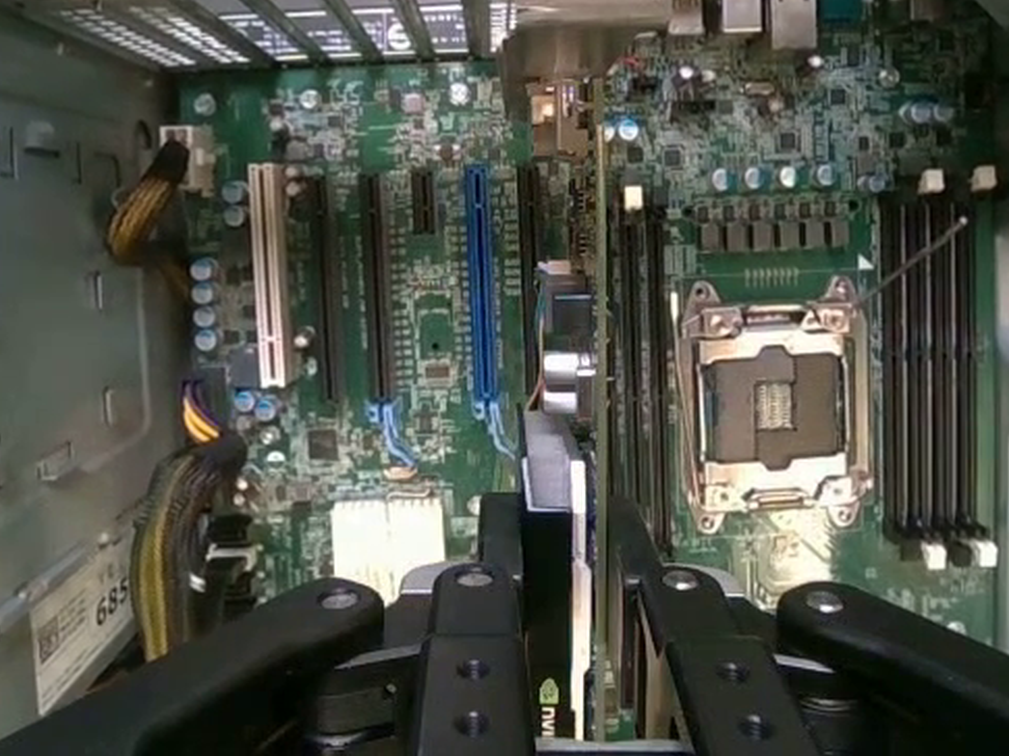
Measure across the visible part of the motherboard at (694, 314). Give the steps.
Physical size ≈ 31.8 cm
Edges: (191, 319), (992, 312)
Size in pixels = √((992 - 191)² + (319 - 312)²) = 801 px
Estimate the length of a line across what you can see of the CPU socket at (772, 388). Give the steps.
Physical size ≈ 8.2 cm
Edges: (769, 305), (778, 508)
Size in pixels = √((778 - 769)² + (508 - 305)²) = 203 px
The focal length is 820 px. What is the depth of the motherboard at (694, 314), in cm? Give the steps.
Depth = focal length · physical size / size in pixels = 820 · 31.8 / 801 = 32.6 cm
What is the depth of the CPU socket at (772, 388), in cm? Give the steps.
Depth = focal length · physical size / size in pixels = 820 · 8.2 / 203 = 33.1 cm
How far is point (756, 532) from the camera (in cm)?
33.2
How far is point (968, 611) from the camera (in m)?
0.335
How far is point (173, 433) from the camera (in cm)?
31.4
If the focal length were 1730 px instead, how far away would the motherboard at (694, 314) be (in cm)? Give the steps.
Depth = focal length · physical size / size in pixels = 1730 · 31.8 / 801 = 68.7 cm
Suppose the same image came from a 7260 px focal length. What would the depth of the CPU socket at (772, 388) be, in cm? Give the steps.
Depth = focal length · physical size / size in pixels = 7260 · 8.2 / 203 = 293.3 cm
